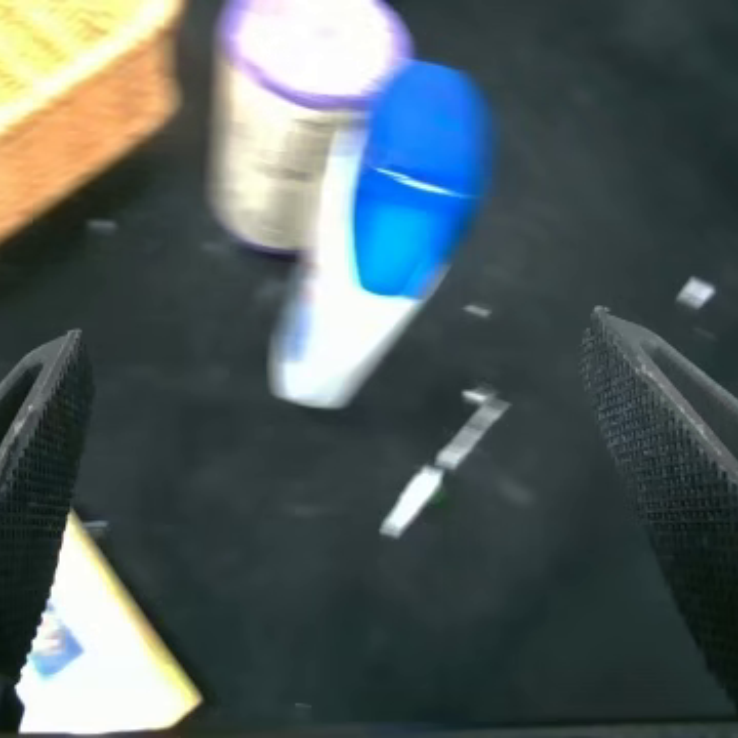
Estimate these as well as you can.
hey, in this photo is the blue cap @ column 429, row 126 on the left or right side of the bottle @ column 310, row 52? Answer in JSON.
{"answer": "right"}
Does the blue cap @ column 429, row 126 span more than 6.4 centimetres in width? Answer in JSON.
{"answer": false}
